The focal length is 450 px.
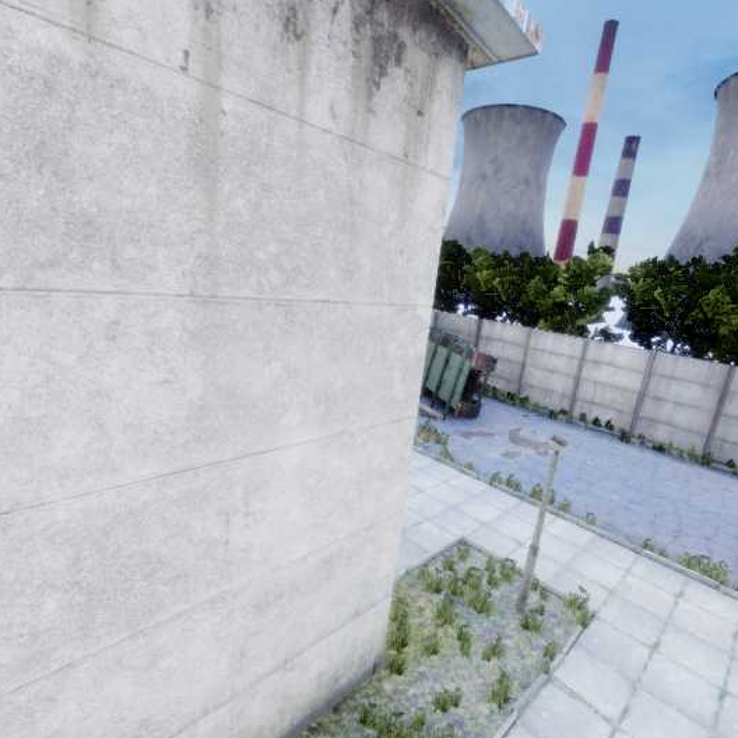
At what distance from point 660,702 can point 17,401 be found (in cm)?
865

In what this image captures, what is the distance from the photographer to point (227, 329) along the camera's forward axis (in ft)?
11.8

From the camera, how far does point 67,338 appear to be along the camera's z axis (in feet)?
9.48

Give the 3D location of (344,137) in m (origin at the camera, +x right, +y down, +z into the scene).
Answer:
(-0.19, -1.96, 3.93)

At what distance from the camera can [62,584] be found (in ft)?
10.4

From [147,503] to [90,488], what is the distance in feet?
1.41

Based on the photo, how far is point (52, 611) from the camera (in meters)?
3.17

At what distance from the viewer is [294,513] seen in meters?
4.51

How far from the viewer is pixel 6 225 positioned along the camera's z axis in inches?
102

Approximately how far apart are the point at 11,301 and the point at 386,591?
5.33 metres

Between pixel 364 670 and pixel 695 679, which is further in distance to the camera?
pixel 695 679

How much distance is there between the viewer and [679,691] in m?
6.35

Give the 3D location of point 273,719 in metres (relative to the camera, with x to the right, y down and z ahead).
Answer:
(-1.09, 4.02, 5.02)

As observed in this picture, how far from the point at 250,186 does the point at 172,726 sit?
477 cm

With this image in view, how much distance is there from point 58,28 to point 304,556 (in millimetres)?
4496

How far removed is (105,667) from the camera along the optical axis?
3.52 meters

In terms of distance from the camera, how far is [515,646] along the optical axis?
22.9 feet

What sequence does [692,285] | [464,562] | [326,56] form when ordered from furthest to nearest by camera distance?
[692,285]
[464,562]
[326,56]

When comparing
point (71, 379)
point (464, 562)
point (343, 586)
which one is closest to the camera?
point (71, 379)

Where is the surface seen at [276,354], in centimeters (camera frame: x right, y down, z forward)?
(-79, -12, 394)

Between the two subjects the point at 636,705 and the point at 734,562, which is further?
the point at 734,562

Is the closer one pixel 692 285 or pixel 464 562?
pixel 464 562

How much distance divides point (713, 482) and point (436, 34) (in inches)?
655
